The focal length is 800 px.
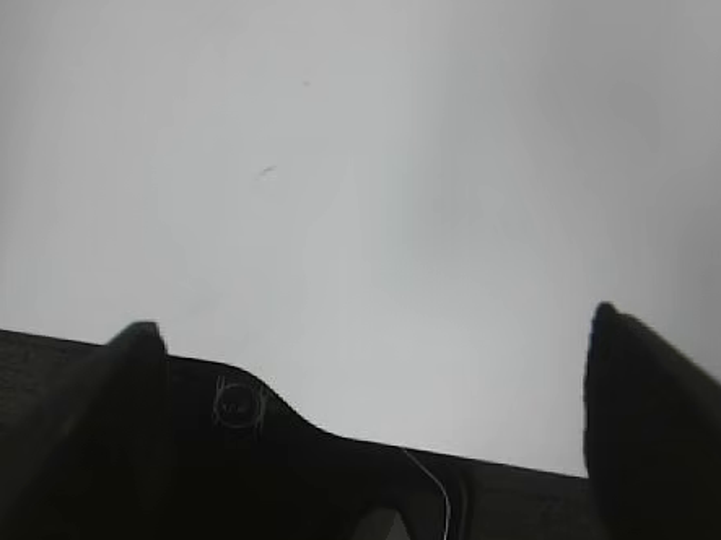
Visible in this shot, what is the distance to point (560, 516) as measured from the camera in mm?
1199

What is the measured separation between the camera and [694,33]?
362 mm

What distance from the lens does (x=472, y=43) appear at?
0.38 metres

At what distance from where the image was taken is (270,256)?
1.283 ft

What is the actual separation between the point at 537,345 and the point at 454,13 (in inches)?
6.45

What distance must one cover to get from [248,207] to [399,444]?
5.29 inches

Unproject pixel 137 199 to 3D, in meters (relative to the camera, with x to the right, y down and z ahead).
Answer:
(-0.112, -0.036, 0.403)

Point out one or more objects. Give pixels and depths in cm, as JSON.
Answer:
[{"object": "tabletop", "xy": [383, 87], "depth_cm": 38.4}]

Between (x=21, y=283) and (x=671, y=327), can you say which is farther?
(x=21, y=283)

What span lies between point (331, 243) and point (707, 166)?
178mm

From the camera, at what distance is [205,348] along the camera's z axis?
395mm

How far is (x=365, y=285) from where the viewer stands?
0.38 metres

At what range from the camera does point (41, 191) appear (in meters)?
0.41

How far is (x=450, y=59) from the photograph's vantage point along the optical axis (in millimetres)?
380

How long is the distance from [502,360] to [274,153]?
0.485 ft

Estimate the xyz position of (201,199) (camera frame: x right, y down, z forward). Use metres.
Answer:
(-0.079, -0.035, 0.397)
